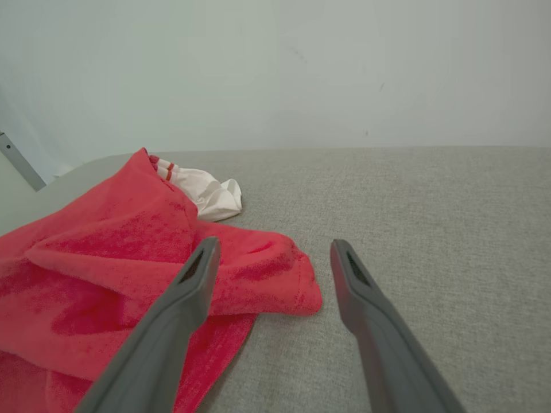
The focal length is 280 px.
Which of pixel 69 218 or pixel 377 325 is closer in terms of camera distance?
pixel 377 325

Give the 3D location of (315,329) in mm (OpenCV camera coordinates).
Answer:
(24, 74, 168)

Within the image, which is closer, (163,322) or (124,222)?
(163,322)

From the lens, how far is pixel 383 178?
0.28 m

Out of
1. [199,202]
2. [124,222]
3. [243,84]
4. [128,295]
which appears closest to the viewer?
[128,295]

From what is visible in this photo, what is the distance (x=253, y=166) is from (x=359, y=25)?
33.4cm

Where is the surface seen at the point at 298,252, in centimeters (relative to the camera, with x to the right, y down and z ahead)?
(1.5, 3.1, 19.1)

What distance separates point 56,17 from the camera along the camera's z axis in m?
0.67

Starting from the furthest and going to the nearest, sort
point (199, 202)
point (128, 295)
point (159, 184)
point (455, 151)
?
point (455, 151)
point (199, 202)
point (159, 184)
point (128, 295)

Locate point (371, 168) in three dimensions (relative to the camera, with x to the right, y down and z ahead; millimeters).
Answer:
(103, -40, 302)

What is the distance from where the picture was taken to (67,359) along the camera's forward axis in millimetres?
140

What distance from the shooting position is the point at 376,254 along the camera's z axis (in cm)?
20.0

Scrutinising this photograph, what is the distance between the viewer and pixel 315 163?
1.089 ft

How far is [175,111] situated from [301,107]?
34.5 cm

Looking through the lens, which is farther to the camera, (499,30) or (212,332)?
(499,30)

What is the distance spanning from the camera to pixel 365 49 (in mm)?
494

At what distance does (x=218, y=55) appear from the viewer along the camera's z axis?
59.7 centimetres

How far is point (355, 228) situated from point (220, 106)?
1.836ft

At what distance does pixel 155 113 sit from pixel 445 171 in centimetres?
73.5

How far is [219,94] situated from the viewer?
2.156 ft

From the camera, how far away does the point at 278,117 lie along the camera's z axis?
25.40 inches

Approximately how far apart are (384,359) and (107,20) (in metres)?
0.84

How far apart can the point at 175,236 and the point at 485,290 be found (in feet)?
0.64
